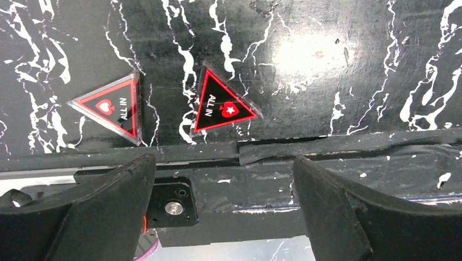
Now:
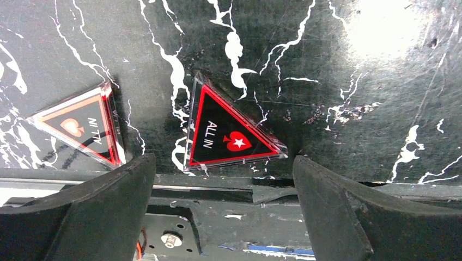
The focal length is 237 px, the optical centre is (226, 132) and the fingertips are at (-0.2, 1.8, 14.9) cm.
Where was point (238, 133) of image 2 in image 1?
[230, 103]
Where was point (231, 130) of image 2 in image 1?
[225, 100]
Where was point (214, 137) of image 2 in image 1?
[213, 107]
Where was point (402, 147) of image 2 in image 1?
[333, 107]
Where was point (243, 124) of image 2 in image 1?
[233, 96]
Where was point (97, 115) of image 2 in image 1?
[127, 95]
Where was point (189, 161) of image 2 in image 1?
[194, 129]
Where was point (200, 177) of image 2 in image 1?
[198, 147]
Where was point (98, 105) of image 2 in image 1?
[130, 87]
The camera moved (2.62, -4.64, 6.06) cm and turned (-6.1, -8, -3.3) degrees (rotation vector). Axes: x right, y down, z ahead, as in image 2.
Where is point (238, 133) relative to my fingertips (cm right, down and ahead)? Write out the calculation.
In image 1: (230, 103)
Lens distortion: small
Corrected for the turn = (230, 103) rotated by (6.1, 8, 3.3) degrees = (266, 78)
Shift in y = 78 − 133 = -55 px
Pixels from centre = 78 − 132 = -54 px
Depth = (focal length × move down − pixels from centre × move ahead) ÷ shift = (237 × (-4.64) − (-54) × 6.06) ÷ (-55) = (-1099.68 − (-327.24)) ÷ (-55) = -772.44 ÷ (-55) = 14.0 cm
Right of the camera = (x − centre x) × depth ÷ focal length = (238 − 226) × 14.0 ÷ 237 = 0.7 cm
Down from the camera = (y − centre y) × depth ÷ focal length = (133 − 132) × 14.0 ÷ 237 = 0.1 cm
Offset = (right, down, depth) − fingertips = (0.7, 0.1, 14.0) − (-0.2, 1.8, 14.9) = (0.9, -1.7, -0.9) cm
If I closed now, would that point be between the fingertips? maybe
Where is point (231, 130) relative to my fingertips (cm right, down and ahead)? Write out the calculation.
In image 1: (225, 100)
Lens distortion: small
Corrected for the turn = (225, 100) rotated by (6.1, 8, 3.3) degrees = (261, 74)
Shift in y = 74 − 130 = -56 px
Pixels from centre = 74 − 132 = -58 px
Depth = (focal length × move down − pixels from centre × move ahead) ÷ shift = (237 × (-4.64) − (-58) × 6.06) ÷ (-56) = (-1099.68 − (-351.48)) ÷ (-56) = -748.2 ÷ (-56) = 13.4 cm
Right of the camera = (x − centre x) × depth ÷ focal length = (231 − 226) × 13.4 ÷ 237 = 0.3 cm
Down from the camera = (y − centre y) × depth ÷ focal length = (130 − 132) × 13.4 ÷ 237 = -0.1 cm
Offset = (right, down, depth) − fingertips = (0.3, -0.1, 13.4) − (-0.2, 1.8, 14.9) = (0.5, -1.9, -1.5) cm
If I closed now, would that point be between the fingertips? no
